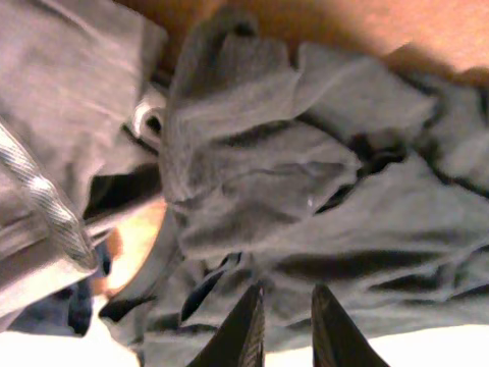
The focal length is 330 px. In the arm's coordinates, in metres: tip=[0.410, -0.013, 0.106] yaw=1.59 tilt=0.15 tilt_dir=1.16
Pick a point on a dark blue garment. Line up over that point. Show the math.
Dark blue garment: at (56, 316)
Going straight down, the gripper lands at: (265, 155)
Offset right in the picture ~ -0.134 m
Offset up in the picture ~ -0.096 m
Picture right, in the arm's axes = (cos(yaw), sin(yaw)) = (cos(1.59), sin(1.59)) = (-0.019, 1.000)
Picture up, in the arm's axes = (-sin(yaw), cos(yaw)) = (-1.000, -0.019)
Move = offset right * picture right + offset up * picture up = -0.134 * (-0.019, 1.000) + (-0.096) * (-1.000, -0.019) = (0.099, -0.132) m
Target = tip + move = (0.410, -0.013) + (0.099, -0.132) = (0.509, -0.145) m
Distance to move = sqrt(0.099**2 + (-0.132)**2) = 0.165 m
Already lined up (within 0.02 m)? 0.165 >= 0.02, so no
